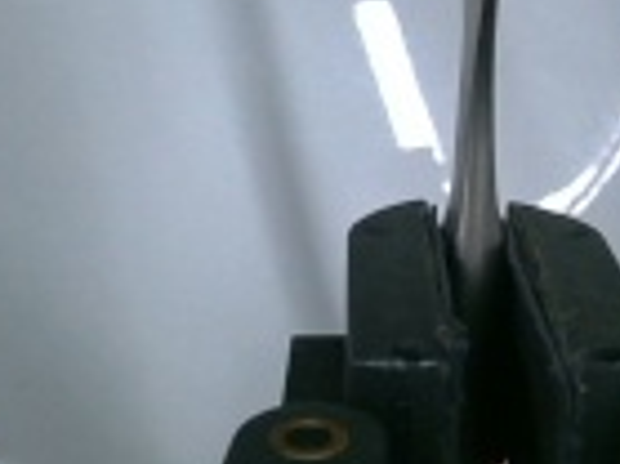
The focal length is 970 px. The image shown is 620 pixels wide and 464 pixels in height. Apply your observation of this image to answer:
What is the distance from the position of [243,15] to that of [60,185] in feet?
0.157

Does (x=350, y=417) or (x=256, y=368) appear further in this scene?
(x=256, y=368)

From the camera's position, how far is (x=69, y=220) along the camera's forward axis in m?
0.171

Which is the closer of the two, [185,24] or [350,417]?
[350,417]

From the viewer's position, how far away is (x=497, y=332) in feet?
0.298

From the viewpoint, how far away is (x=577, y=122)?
0.565 ft

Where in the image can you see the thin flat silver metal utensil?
[475,24]

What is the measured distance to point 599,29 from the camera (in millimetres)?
180

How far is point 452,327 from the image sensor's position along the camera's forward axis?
0.261ft

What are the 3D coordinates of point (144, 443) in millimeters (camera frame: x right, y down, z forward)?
(-24, 31, 142)

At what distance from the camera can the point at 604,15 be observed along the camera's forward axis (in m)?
0.180

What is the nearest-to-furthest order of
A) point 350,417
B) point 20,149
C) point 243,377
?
point 350,417 → point 243,377 → point 20,149

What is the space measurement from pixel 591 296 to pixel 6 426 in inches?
3.61

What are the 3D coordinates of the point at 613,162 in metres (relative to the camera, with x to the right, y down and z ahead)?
(0.053, -0.012, 0.167)

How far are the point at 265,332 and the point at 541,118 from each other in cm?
6.3

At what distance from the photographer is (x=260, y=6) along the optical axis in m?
0.189

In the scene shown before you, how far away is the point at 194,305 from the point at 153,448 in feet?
0.096

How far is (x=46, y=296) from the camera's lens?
162mm
